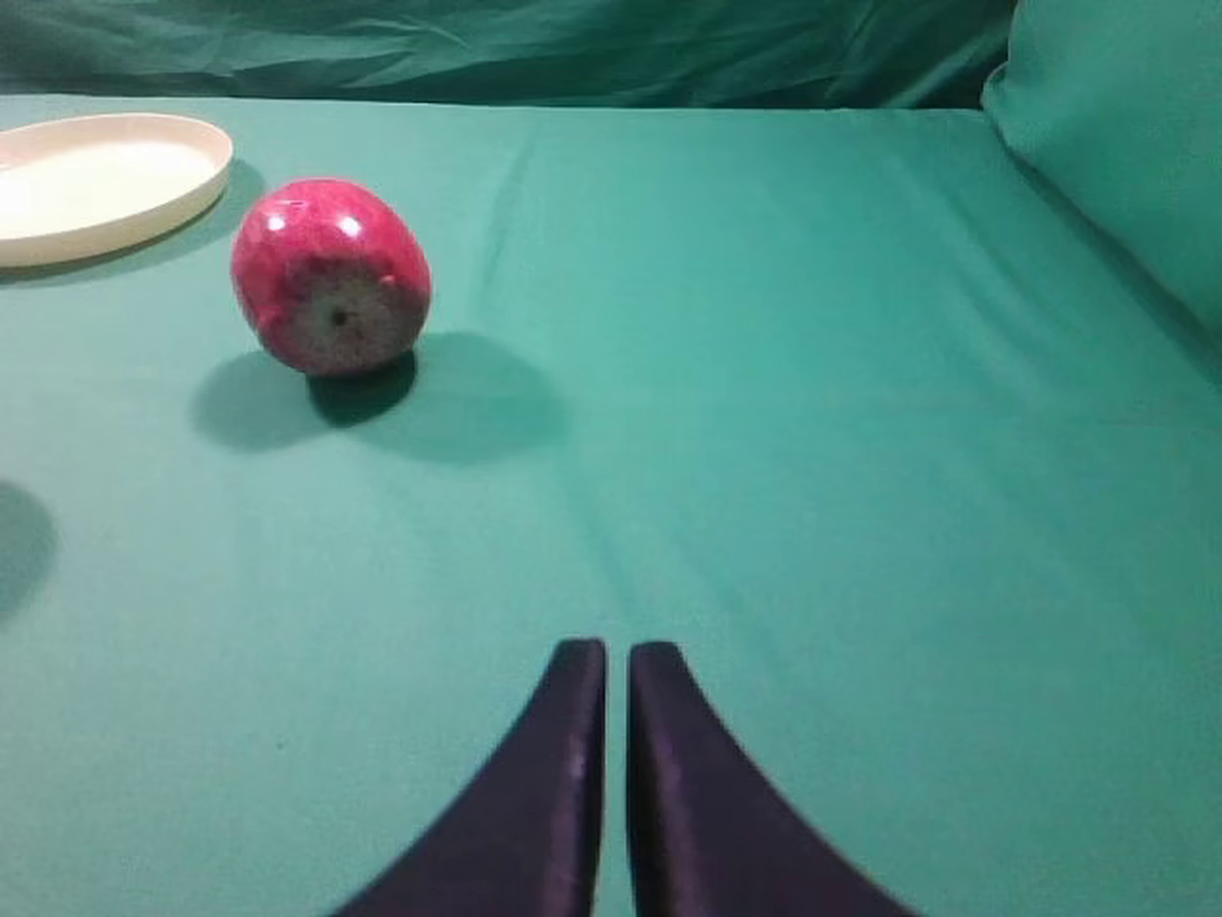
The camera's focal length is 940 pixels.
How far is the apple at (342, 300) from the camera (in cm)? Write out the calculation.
Actual size: about 8.0 cm
Edge pixels: (285, 185), (376, 368)
Size in the image = sqrt((376 - 285)^2 + (368 - 185)^2) = 204 px
Depth = focal length * actual size / size in the image = 940 * 8.0 / 204 = 36.9 cm
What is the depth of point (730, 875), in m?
0.070
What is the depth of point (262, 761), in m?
0.266
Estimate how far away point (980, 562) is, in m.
0.319
